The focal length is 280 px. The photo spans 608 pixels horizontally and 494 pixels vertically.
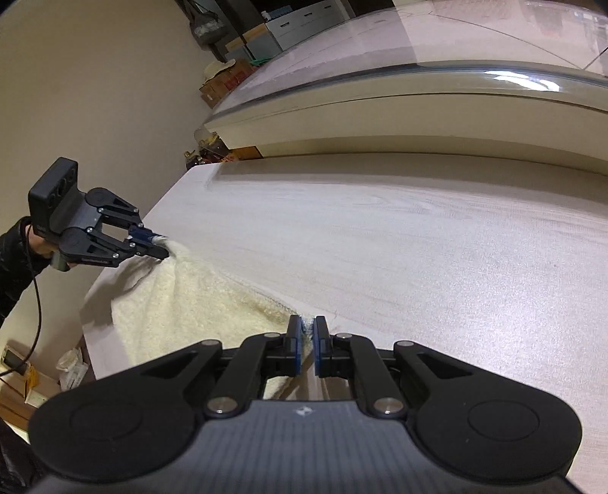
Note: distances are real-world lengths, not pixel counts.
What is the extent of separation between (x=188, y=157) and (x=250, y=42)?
51.19 inches

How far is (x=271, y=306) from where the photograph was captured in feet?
0.663

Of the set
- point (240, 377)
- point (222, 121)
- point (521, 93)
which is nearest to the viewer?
point (240, 377)

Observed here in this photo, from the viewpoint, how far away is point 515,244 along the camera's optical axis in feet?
0.488

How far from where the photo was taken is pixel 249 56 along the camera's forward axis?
2149mm

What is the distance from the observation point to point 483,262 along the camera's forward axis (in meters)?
0.155

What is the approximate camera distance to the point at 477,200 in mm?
184

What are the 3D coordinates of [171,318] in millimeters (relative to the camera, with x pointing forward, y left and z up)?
(253, 132, -59)

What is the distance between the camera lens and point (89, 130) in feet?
4.723

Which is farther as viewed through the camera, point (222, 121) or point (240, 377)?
point (222, 121)

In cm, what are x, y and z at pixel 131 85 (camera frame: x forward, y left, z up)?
(154.8, 132.1, 131.2)

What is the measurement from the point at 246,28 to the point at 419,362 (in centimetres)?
293.1

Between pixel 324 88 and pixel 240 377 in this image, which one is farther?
pixel 324 88

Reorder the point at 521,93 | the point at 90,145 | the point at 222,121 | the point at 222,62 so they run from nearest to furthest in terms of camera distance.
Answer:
the point at 521,93, the point at 222,121, the point at 90,145, the point at 222,62

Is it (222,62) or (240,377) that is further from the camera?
(222,62)

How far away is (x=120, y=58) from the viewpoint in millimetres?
1389

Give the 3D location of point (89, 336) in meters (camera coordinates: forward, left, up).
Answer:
(0.352, 0.354, -0.129)

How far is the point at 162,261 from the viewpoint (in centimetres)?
34.9

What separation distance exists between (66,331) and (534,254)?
2612mm

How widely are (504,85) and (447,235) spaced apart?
12.9cm

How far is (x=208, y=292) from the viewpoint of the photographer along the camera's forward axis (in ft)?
0.829

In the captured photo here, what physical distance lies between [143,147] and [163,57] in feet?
2.601

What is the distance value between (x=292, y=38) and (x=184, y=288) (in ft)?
9.030
